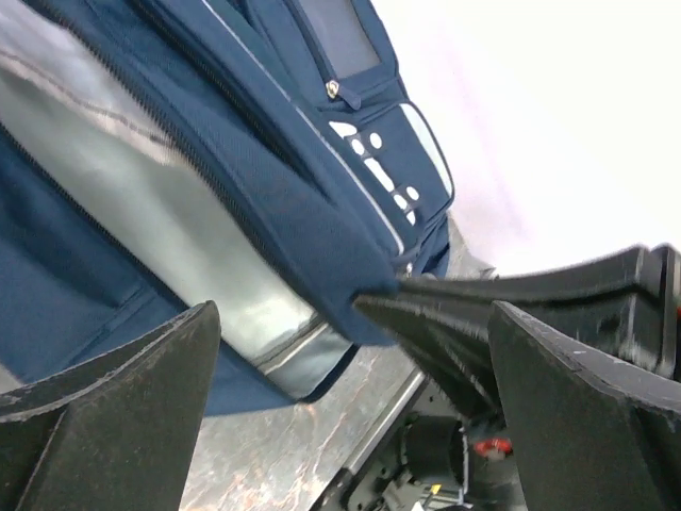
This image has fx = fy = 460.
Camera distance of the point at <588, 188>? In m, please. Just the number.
0.544
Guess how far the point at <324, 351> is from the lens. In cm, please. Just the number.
30.0
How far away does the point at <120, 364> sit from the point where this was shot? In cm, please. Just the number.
9.5
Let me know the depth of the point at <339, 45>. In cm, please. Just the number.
41.6
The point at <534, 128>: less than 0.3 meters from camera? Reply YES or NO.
NO
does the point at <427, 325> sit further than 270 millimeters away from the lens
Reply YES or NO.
NO
